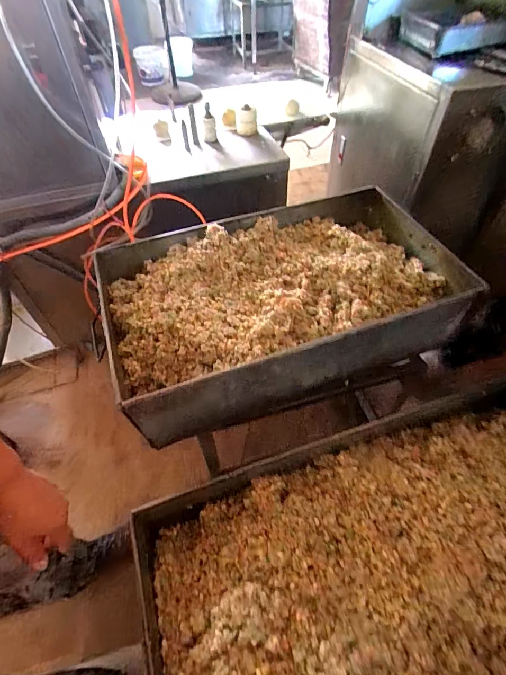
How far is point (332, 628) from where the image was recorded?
52.6 cm

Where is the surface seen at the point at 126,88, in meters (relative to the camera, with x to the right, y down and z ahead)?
(-0.326, -0.643, 0.914)

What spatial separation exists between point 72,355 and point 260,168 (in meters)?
1.011

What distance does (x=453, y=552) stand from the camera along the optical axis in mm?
580

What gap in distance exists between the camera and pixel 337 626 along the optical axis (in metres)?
0.527

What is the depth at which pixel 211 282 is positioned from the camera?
0.784 metres

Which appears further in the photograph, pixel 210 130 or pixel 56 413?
pixel 56 413

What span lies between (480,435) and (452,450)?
0.250 ft

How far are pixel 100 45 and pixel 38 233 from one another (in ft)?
1.596

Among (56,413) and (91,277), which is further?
(56,413)

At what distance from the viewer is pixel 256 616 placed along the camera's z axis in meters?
0.522

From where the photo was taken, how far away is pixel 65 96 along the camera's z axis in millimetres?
806

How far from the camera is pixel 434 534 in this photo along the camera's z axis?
578mm

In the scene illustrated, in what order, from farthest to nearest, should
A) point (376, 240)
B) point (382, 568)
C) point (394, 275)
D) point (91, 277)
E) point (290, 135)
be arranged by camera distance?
point (290, 135), point (91, 277), point (376, 240), point (394, 275), point (382, 568)

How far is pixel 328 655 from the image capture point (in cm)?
49.9

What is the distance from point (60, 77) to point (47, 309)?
0.735 meters

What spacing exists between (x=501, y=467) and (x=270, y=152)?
1.033 meters

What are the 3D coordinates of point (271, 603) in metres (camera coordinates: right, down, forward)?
(0.028, 0.406, 0.541)

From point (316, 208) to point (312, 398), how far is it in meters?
0.515

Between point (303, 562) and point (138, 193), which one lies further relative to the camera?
point (138, 193)

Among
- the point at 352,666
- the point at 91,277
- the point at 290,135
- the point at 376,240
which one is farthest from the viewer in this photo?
the point at 290,135

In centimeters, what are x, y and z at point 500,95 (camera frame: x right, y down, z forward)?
(54.6, -53.4, 78.1)

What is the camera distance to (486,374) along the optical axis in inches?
42.59
